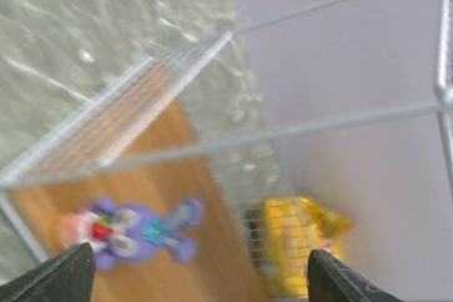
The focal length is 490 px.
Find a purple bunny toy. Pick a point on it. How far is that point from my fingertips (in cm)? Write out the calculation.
Where the fingertips would meet: at (198, 259), depth: about 14.9 cm
Purple bunny toy: at (126, 232), depth: about 29.3 cm
Forward = object depth - fingertip depth = 29.3 - 14.9 = 14.4 cm
Right of the fingertips: about -4.9 cm
Down from the fingertips: about 0.1 cm
Straight-line distance = sqrt(forward^2 + right^2 + down^2) = sqrt(14.4^2 + (-4.9)^2 + 0.1^2) = 15.2 cm
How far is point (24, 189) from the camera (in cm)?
28.2
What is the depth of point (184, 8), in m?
0.476
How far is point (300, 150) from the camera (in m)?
0.644
